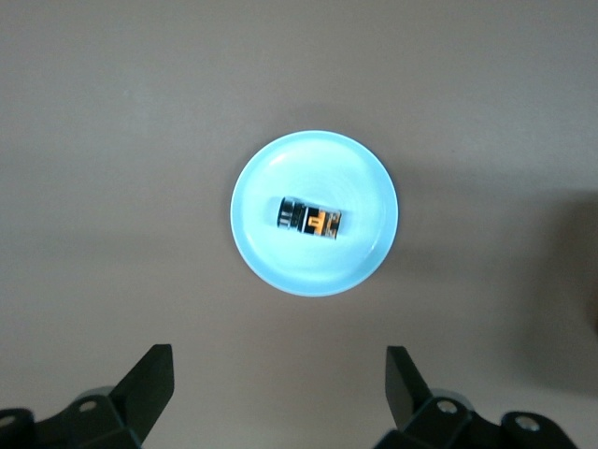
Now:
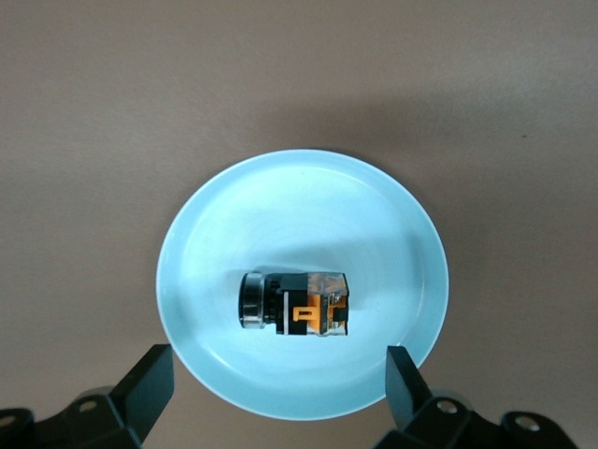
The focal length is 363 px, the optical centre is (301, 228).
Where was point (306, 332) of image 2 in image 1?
[313, 233]
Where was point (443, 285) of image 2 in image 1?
[393, 224]
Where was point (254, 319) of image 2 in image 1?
[285, 222]
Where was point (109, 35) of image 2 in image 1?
[238, 51]
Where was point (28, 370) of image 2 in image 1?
[137, 237]
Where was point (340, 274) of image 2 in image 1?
[337, 209]
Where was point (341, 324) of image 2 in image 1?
[333, 232]
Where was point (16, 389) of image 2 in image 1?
[126, 248]
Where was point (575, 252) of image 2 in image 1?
[473, 223]
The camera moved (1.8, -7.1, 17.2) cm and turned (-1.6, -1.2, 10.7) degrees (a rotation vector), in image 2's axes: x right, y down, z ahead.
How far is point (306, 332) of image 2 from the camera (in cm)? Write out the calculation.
Same point in image 1: (313, 233)
Lens distortion: small
Without the rotation = (313, 233) rotated by (1.6, 1.2, -10.7) degrees = (320, 220)
Shift in y = 220 - 332 = -112 px
Pixels from centre = 220 - 228 = -8 px
Depth = (focal length · move down - pixels from centre · move ahead) / shift = (363 · (-7.1) - (-8) · 17.2) / (-112) = (-2577.3 - (-137.6)) / (-112) = -2439.7 / (-112) = 21.8 cm
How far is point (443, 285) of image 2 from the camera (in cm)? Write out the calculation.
Same point in image 1: (393, 224)
Lens distortion: small
Without the rotation = (393, 224) rotated by (1.6, 1.2, -10.7) degrees = (398, 196)
Shift in y = 196 - 285 = -89 px
Pixels from centre = 196 - 228 = -32 px
Depth = (focal length · move down - pixels from centre · move ahead) / shift = (363 · (-7.1) - (-32) · 17.2) / (-89) = (-2577.3 - (-550.4)) / (-89) = -2026.9 / (-89) = 22.8 cm
